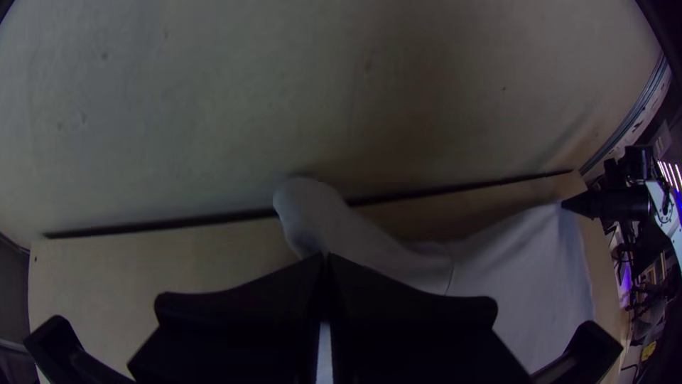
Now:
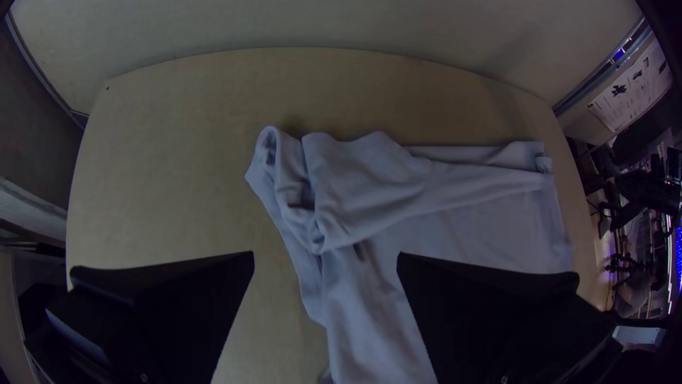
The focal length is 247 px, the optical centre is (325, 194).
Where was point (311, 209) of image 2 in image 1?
out of view
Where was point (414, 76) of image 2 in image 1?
[459, 230]
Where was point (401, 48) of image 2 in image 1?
[438, 177]
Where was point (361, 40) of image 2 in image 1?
[378, 180]
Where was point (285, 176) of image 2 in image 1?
out of view
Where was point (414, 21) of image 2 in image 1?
[467, 138]
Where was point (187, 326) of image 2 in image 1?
on the gripper
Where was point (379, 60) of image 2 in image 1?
[407, 213]
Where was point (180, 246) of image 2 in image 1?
out of view
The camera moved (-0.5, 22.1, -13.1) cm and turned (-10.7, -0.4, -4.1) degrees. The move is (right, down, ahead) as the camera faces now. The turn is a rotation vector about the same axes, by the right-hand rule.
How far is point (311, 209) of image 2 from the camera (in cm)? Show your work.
Same point in image 1: out of view, so can't triangulate
Estimated depth ≈ 24.9 cm
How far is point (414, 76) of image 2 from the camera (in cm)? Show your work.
Same point in image 1: (459, 230)
Lens distortion: too large to triangulate
Estimated depth ≈ 39.0 cm
